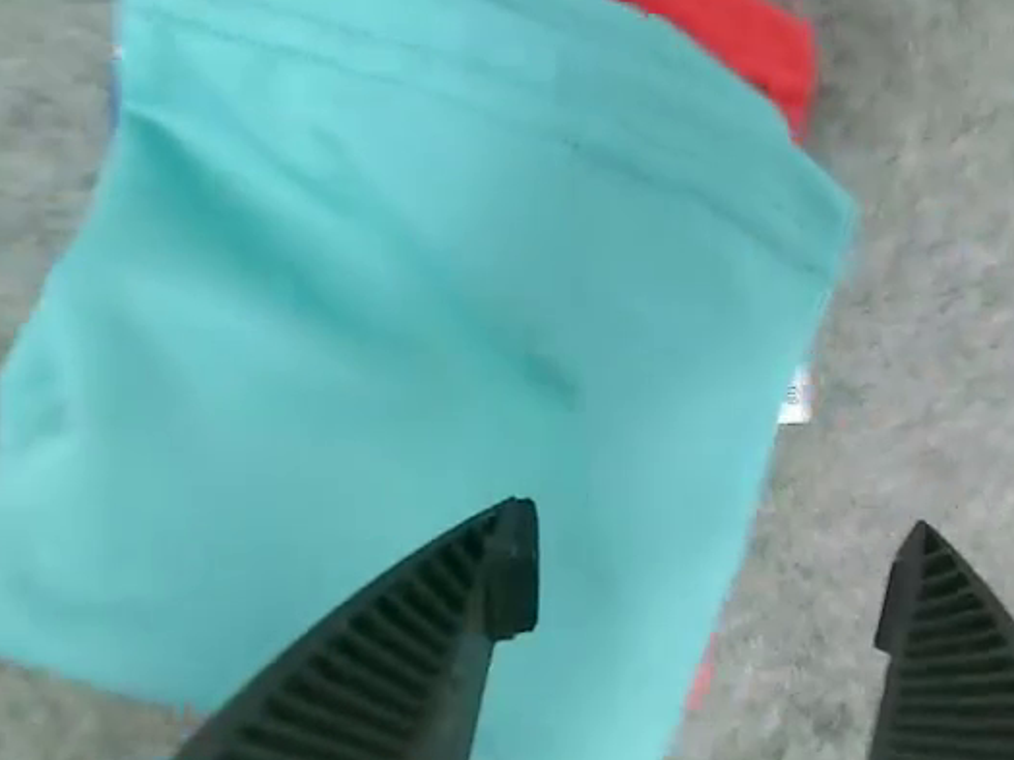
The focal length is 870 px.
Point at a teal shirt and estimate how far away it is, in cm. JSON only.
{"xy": [415, 269], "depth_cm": 18.6}
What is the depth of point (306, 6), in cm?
17.2
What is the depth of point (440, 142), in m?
0.178
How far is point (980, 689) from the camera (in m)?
0.091
